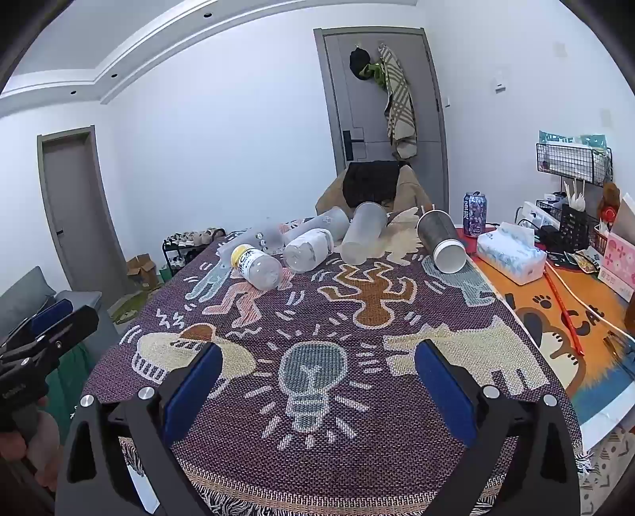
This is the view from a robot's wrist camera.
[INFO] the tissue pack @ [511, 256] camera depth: 1.1 feet
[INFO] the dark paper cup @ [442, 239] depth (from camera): 1.3 feet
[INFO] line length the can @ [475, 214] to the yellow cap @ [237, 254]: 1.9 feet
